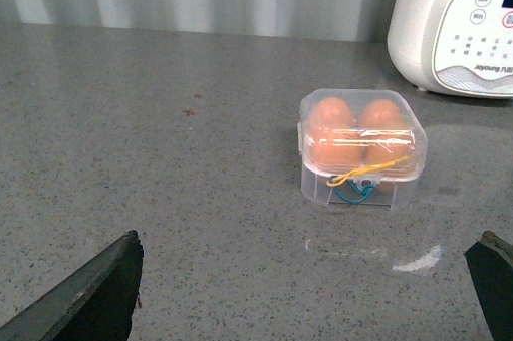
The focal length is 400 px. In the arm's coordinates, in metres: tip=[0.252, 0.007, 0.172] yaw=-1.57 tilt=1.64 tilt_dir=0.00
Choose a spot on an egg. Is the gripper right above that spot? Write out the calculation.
Egg: at (331, 114)
Spot straight below the gripper: below the image
Gap right in the image ~ 0.048 m
Gap up in the image ~ 0.248 m
Image right, in the arm's axes = (cos(yaw), sin(yaw)) = (cos(-1.57), sin(-1.57)) = (0.001, -1.000)
Image up, in the arm's axes = (-sin(yaw), cos(yaw)) = (1.000, 0.001)
Move = gap right * image right + gap up * image up = 0.048 * (0.001, -1.000) + 0.248 * (1.000, 0.001) = (0.248, -0.048) m
New position = tip + move = (0.252, 0.007) + (0.248, -0.048) = (0.500, -0.041) m
Distance to move = sqrt(0.248**2 + (-0.048)**2) = 0.253 m
Lined up (within 0.02 m)? 0.253 >= 0.02, so no
